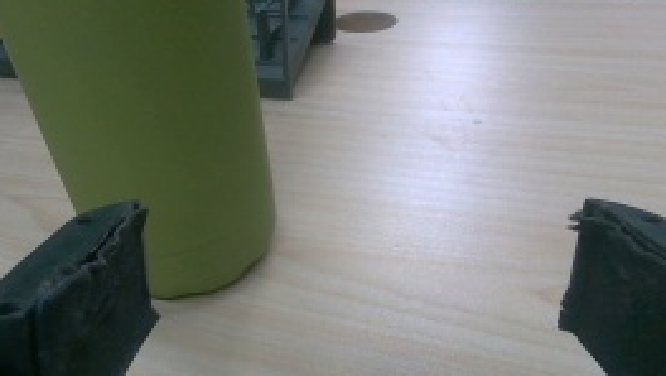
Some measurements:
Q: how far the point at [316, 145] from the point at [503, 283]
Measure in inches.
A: About 4.7 inches, straight-line.
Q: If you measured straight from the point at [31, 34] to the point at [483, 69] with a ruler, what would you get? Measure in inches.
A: roughly 10.5 inches
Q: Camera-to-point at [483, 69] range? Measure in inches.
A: Close to 13.4 inches.
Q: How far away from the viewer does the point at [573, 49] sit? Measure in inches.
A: It's roughly 14.2 inches from the lens.
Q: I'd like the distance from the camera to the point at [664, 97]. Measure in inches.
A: 11.8 inches from the camera.
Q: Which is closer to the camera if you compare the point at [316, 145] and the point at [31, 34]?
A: That would be the point at [31, 34].
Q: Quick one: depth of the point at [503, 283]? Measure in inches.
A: 7.6 inches from the camera.
